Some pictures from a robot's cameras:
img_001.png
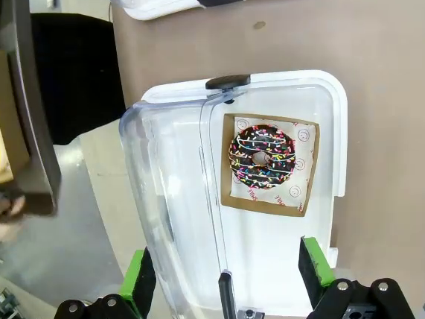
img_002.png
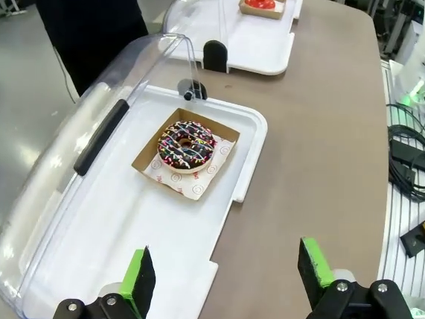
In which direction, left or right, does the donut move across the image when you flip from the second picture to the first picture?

right

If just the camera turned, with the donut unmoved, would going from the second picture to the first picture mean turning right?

no

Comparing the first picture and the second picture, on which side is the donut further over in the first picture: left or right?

right

